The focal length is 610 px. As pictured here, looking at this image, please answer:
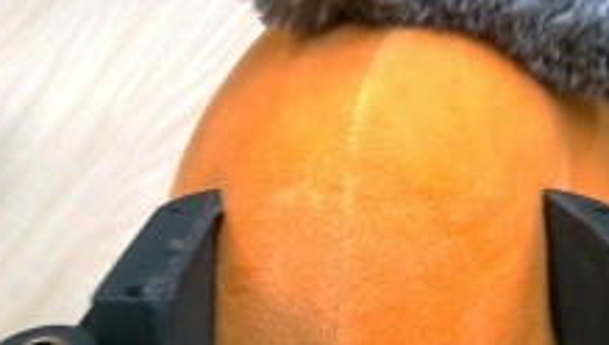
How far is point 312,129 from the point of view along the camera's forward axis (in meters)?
0.09

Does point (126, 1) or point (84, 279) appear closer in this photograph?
point (84, 279)

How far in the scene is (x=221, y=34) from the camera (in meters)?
0.36

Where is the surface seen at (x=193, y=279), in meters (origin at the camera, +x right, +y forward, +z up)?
(-0.014, 0.076, -0.013)

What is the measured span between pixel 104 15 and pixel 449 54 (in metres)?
0.37

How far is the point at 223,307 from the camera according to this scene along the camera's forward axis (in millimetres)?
84

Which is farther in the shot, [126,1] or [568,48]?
[126,1]

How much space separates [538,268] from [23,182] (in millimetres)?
266

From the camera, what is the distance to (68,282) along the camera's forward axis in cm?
23.7

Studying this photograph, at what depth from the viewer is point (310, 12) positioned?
0.10 meters

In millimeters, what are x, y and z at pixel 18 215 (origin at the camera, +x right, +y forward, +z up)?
(-128, 273, -19)

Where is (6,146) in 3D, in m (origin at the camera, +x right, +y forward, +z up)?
(-0.153, 0.316, 0.013)

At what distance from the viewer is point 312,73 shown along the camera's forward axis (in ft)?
0.30

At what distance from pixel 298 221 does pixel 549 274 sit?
0.04 meters

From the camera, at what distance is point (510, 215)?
8.3cm

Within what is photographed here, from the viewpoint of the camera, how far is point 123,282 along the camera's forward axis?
0.224ft

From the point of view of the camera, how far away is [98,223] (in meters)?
0.26

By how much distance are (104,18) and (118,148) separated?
0.15 meters

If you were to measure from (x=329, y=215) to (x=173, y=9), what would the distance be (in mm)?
351

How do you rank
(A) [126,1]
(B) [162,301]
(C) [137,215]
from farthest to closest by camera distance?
(A) [126,1]
(C) [137,215]
(B) [162,301]

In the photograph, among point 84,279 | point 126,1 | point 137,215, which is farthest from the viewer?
point 126,1

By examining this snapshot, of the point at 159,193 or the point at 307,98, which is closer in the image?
the point at 307,98
